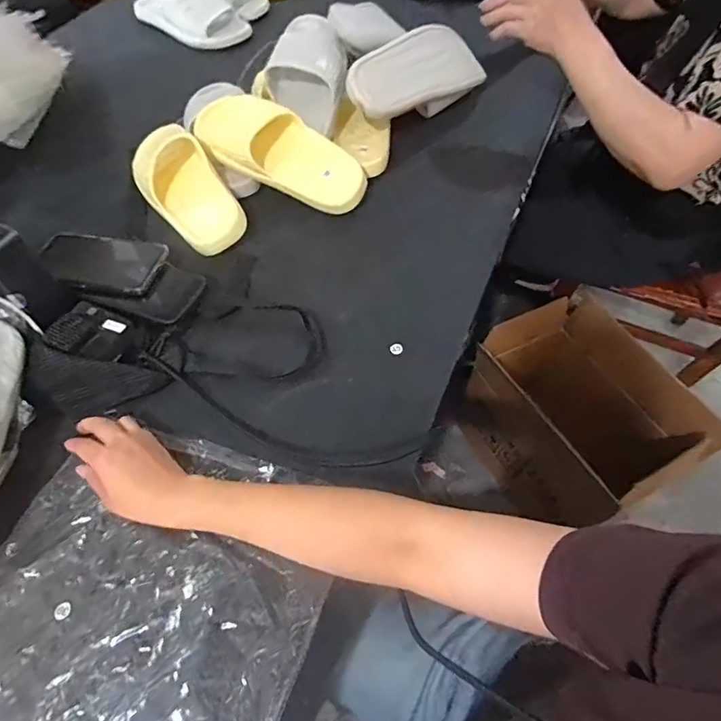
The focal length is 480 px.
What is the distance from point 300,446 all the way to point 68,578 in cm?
23.2

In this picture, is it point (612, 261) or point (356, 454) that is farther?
point (612, 261)

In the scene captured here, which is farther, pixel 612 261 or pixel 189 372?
pixel 612 261

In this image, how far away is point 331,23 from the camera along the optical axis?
2.318 feet

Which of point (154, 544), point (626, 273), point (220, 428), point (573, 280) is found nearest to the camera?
point (154, 544)

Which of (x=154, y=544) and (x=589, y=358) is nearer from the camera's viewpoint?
(x=154, y=544)

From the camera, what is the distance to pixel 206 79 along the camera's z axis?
87.7cm

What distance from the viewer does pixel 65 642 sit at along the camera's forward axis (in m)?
0.382

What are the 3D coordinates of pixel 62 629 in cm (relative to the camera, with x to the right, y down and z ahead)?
(-24.8, 22.3, 38.9)

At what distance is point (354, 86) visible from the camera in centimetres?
66.1

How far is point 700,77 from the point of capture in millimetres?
664

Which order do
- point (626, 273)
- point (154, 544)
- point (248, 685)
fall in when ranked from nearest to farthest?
point (248, 685)
point (154, 544)
point (626, 273)

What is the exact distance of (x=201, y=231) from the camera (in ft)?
2.036

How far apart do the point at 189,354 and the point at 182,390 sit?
0.045 metres

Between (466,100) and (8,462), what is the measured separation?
0.807 metres

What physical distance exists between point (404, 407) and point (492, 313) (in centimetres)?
110.2

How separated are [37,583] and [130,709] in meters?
0.139

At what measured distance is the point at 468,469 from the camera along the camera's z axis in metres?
1.290

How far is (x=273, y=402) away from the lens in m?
0.508

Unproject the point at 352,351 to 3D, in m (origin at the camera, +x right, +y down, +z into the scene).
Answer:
(-0.010, -0.010, 0.544)

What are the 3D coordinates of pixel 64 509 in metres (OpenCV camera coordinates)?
(-0.280, 0.141, 0.444)

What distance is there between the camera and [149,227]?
66.2 centimetres

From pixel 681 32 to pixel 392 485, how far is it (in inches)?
41.06
